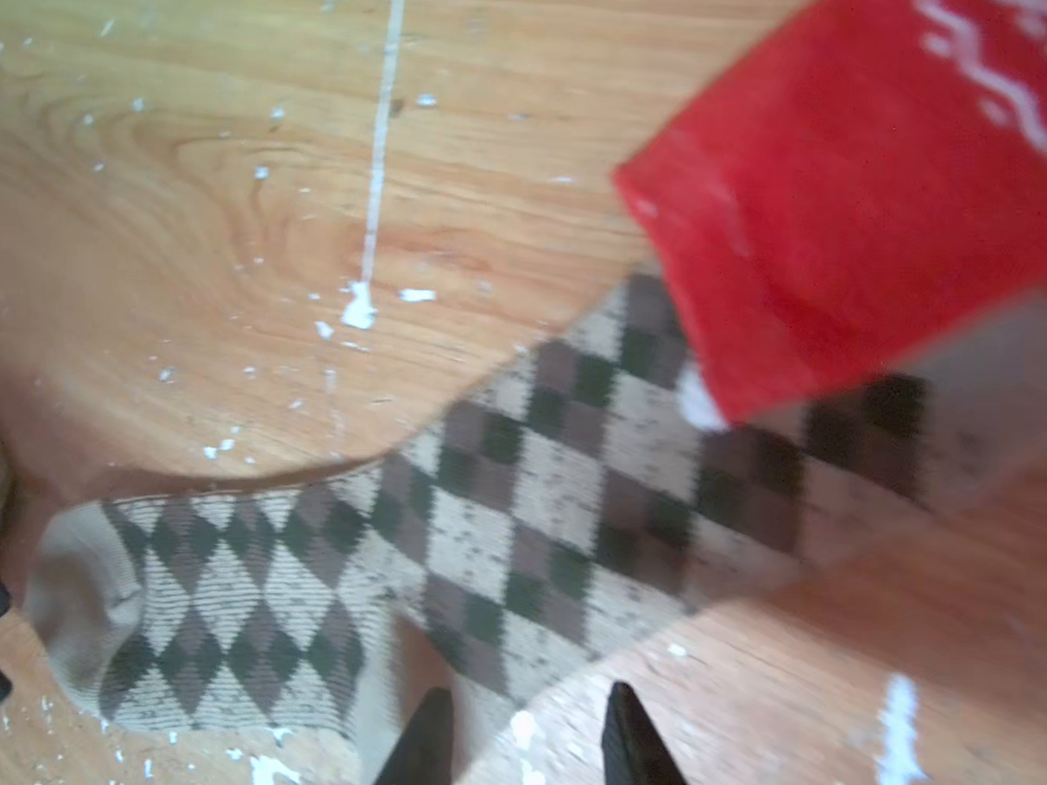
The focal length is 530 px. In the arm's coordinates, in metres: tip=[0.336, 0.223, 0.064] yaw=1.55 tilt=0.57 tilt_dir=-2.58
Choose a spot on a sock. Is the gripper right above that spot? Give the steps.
Sock: at (558, 521)
Spot straight below the gripper: (595, 618)
Error right in the picture ≈ -0.010 m
Error up in the picture ≈ 0.024 m
Picture right, in the arm's axes = (cos(yaw), sin(yaw)) = (cos(1.55), sin(1.55)) = (0.021, 1.000)
Picture up, in the arm's axes = (-sin(yaw), cos(yaw)) = (-1.000, 0.021)
Move = error right × picture right + error up × picture up = -0.010 × (0.021, 1.000) + 0.024 × (-1.000, 0.021) = (-0.024, -0.009) m
Goal = tip + move = (0.336, 0.223) + (-0.024, -0.009) = (0.312, 0.214) m
Length of the move = √((-0.024)² + (-0.009)²) = 0.026 m
Lined up (within 0.02 m)? 0.026 ≥ 0.02, so no
